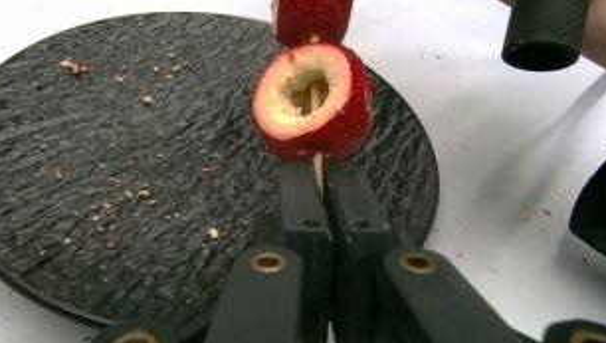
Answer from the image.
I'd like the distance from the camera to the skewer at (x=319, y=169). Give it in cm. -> 10
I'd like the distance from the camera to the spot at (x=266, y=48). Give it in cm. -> 26
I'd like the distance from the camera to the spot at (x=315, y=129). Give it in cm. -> 10
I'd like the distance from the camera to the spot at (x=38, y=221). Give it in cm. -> 14
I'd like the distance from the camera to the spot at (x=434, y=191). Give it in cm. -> 19
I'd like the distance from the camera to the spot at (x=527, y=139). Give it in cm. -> 27
